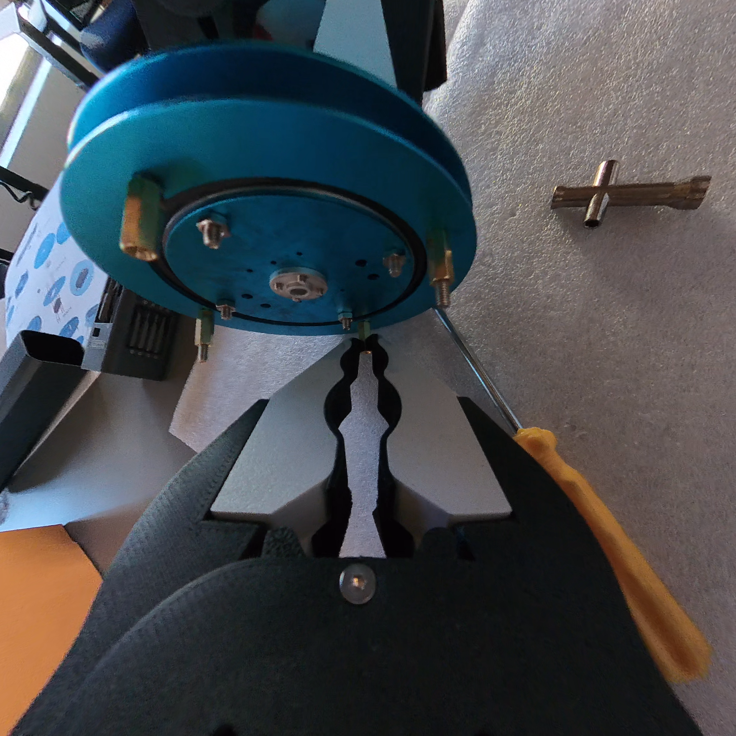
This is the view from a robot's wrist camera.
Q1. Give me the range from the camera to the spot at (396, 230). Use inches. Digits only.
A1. 3.3

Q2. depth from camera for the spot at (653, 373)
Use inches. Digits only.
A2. 4.2

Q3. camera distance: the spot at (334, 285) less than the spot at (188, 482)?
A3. No

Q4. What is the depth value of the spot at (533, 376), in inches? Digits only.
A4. 4.9

